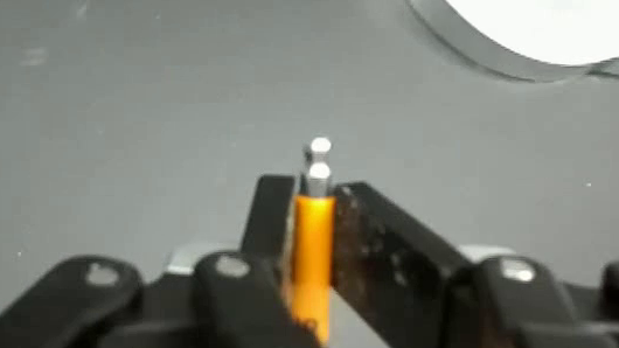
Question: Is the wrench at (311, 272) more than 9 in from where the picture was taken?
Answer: no

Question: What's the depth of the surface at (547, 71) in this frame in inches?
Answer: 16.2 in

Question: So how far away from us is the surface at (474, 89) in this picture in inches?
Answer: 15.8 in

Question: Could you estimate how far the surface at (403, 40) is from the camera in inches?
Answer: 15.4 in

